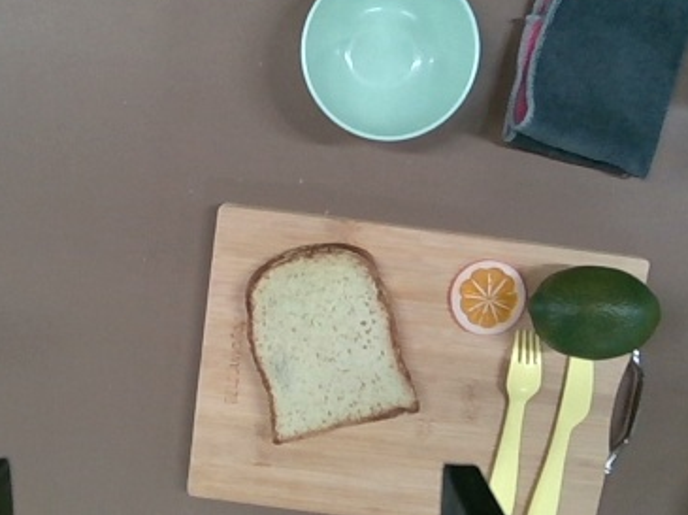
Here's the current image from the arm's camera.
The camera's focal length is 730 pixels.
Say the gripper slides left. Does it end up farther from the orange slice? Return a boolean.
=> true
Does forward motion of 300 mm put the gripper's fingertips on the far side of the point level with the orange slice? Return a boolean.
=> false
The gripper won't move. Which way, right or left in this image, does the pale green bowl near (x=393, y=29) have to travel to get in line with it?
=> left
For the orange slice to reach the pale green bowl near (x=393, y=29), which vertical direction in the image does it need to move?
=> up
